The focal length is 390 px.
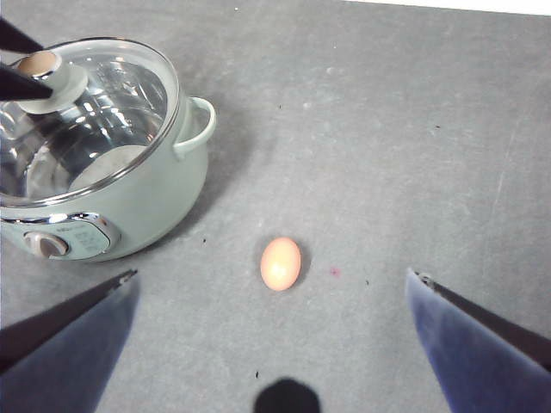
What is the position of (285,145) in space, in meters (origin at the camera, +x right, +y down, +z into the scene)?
(0.004, -0.082, 0.533)

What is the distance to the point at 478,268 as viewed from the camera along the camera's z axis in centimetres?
41.8

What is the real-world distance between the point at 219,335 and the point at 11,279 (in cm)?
26.2

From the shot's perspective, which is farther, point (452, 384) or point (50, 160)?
point (50, 160)

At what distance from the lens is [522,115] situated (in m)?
0.526

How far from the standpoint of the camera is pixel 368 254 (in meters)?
0.438

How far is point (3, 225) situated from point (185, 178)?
175 millimetres

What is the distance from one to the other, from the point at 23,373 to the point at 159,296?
0.373 meters

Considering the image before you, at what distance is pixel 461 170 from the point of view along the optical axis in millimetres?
487

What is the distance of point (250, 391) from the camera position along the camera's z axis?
0.372m

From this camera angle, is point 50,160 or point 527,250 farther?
point 50,160

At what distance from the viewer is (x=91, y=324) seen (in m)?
0.097

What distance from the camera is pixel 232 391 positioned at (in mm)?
374

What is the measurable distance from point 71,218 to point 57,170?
0.167 m

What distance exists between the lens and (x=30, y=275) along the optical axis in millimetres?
456

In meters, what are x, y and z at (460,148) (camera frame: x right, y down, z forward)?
(0.230, -0.074, 0.506)

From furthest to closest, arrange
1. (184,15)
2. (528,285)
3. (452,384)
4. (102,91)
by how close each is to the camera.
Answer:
(184,15)
(102,91)
(528,285)
(452,384)

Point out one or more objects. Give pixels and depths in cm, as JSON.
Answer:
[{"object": "pot", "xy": [147, 198], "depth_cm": 39.0}]
